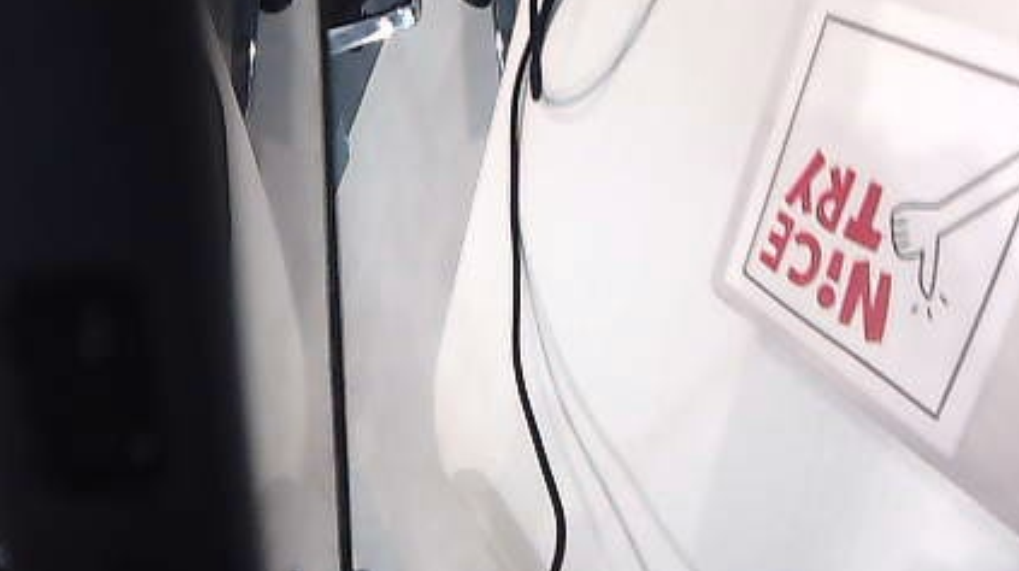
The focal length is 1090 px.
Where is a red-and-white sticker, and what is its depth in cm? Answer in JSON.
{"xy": [919, 155], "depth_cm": 26.1}
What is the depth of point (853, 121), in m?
0.282
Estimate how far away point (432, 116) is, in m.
2.022
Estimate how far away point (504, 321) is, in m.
0.489
